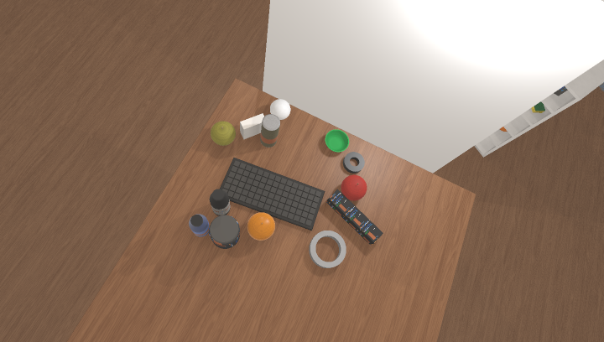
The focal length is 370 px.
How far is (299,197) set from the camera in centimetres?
112.2

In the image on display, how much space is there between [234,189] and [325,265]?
348mm

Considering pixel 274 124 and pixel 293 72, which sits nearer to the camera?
pixel 274 124

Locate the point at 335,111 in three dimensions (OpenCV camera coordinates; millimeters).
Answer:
(156, -271, 1679)

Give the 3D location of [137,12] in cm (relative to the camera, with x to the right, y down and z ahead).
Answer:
(-95.9, -92.5, 216.5)

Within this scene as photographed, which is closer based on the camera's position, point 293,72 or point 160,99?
point 293,72

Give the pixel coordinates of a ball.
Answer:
(280,109)

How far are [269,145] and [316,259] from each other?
1.241 feet

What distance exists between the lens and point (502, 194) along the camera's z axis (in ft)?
6.994

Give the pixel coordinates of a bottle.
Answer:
[199, 225]

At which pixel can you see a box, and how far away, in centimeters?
(354, 217), 110.1 centimeters

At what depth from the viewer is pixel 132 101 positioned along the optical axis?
198.3cm

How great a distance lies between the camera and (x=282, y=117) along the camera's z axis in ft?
3.859

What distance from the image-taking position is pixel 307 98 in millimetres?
1683

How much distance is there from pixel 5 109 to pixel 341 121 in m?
1.661

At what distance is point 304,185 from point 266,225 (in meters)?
0.187

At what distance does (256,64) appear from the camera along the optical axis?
7.115 ft

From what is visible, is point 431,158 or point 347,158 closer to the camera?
point 347,158

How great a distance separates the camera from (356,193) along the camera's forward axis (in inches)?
43.28

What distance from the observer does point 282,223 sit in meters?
1.105
